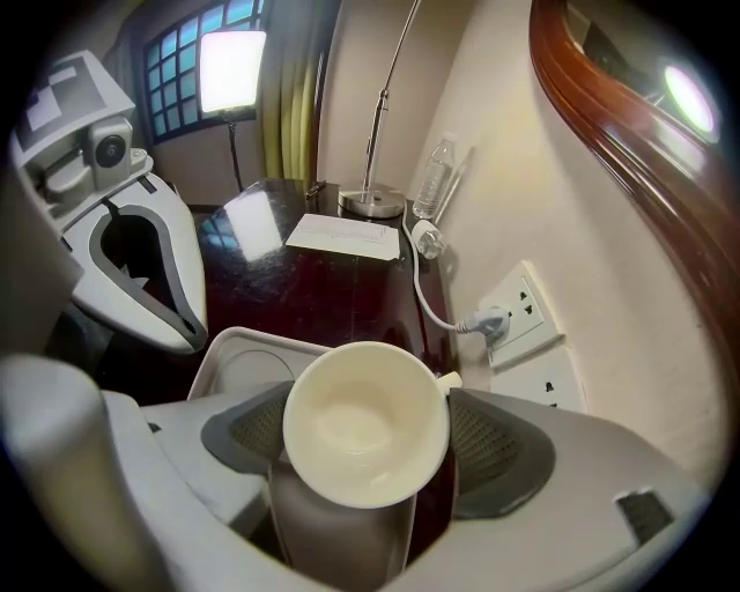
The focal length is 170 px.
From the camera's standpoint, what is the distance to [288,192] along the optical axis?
420 mm

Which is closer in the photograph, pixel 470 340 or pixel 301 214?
pixel 470 340

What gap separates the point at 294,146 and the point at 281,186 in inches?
29.64

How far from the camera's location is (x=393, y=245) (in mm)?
338

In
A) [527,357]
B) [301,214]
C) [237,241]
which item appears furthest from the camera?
[301,214]

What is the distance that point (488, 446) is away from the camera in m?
0.045

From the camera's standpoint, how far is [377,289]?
0.870 ft

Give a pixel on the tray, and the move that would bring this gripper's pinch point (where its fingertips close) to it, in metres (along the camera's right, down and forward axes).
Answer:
[222, 347], offset (-0.156, -0.001, 0.045)

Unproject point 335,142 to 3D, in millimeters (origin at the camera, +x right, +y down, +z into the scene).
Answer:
(-206, -885, 774)

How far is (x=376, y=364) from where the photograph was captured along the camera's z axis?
0.089 m

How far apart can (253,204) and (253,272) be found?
0.263m

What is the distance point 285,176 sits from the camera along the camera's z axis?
39.87 inches

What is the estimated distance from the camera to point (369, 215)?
393 millimetres

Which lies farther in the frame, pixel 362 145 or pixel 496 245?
pixel 362 145

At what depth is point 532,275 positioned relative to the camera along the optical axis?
135mm

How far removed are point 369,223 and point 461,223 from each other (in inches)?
7.70

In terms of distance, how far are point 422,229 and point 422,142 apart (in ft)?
2.659

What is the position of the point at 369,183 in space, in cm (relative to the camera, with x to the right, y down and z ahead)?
(-0.9, -32.6, 43.3)
